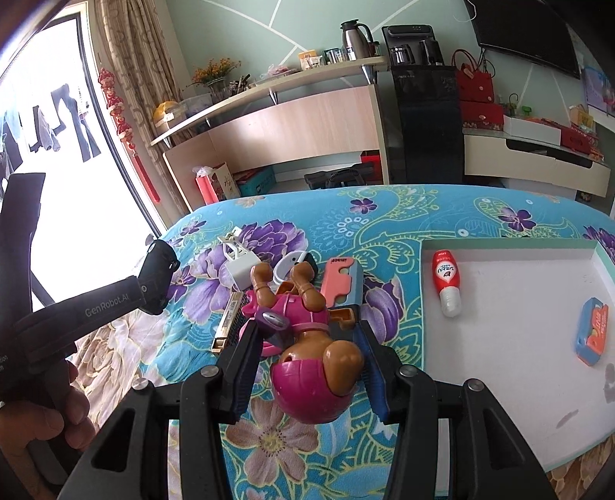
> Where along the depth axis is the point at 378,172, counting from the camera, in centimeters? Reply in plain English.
The depth of the point at 378,172 is 134.6 centimeters.
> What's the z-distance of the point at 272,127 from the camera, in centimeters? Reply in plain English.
Looking through the camera, the point at 272,127 is about 138.4 centimeters away.
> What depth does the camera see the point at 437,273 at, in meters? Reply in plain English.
The estimated depth of the point at 437,273 from the camera is 0.206 meters.
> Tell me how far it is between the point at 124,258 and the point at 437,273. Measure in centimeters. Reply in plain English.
The Euclidean distance from the point at 124,258 to the point at 437,273 measures 192.7 centimeters.
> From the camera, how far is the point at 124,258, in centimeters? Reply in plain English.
Relative to the camera, the point at 124,258 sits at a depth of 140.4 centimeters.
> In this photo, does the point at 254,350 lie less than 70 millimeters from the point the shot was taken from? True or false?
False.
